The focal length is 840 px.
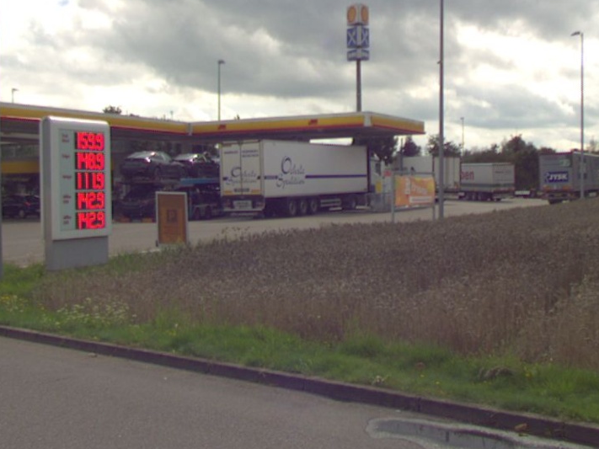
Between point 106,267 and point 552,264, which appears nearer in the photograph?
point 552,264

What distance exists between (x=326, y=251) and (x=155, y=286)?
339cm

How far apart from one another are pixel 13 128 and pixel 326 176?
1777 centimetres

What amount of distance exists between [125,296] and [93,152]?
15.4ft

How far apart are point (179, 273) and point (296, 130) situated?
38761 mm

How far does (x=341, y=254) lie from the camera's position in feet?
41.6

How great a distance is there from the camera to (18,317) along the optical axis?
9.56 metres

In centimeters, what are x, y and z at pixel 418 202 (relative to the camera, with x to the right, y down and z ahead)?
(408, -76, 2912)

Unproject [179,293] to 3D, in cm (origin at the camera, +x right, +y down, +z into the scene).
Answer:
(-148, 82, 1031)

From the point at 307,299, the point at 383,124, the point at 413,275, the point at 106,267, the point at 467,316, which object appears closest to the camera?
the point at 467,316

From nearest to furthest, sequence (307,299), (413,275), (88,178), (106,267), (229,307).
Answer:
(307,299) < (229,307) < (413,275) < (106,267) < (88,178)

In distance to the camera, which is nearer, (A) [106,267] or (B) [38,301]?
(B) [38,301]

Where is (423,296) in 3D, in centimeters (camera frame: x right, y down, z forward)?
(131, 74, 906)

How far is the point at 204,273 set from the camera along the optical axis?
1230cm

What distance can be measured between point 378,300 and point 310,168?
37.6m

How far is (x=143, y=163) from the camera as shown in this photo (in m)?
41.4

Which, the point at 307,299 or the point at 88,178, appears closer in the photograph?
the point at 307,299

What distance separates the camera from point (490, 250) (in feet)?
42.4

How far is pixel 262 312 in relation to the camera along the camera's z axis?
916 centimetres

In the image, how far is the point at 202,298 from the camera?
9.60 meters

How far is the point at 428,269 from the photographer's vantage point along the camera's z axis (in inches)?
452

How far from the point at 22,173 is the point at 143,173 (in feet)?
76.0

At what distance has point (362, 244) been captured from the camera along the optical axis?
14.2 m
